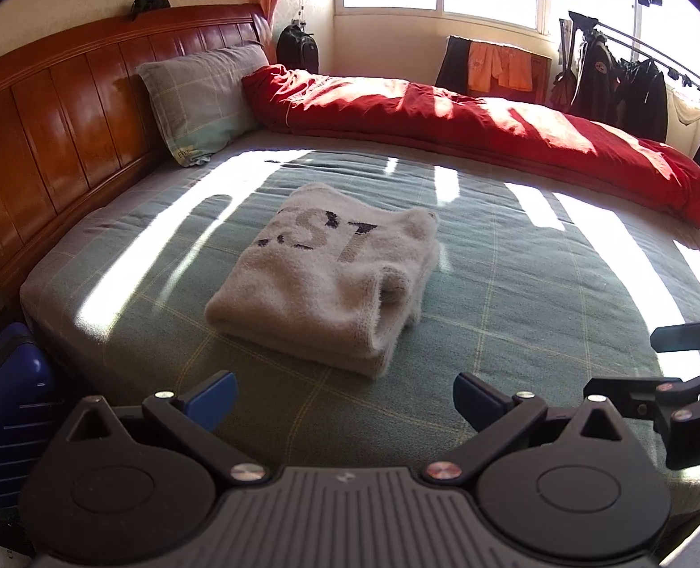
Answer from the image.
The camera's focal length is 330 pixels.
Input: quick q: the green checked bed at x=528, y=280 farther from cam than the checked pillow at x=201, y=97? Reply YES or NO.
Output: NO
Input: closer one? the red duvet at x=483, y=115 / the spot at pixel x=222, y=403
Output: spot at pixel x=222, y=403
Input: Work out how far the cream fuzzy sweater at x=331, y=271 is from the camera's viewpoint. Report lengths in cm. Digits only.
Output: 36.4
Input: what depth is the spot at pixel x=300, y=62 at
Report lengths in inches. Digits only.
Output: 59.8
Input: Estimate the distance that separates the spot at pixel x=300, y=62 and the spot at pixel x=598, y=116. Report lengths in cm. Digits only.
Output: 156.6
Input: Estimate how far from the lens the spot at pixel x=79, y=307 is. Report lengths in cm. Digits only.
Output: 42.7
